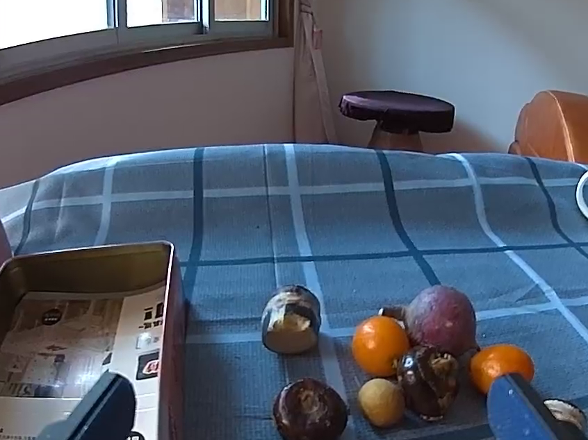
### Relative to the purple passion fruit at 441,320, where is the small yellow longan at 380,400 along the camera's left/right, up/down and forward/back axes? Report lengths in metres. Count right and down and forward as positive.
[-0.042, 0.039, -0.029]

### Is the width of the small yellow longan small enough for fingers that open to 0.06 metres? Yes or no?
yes

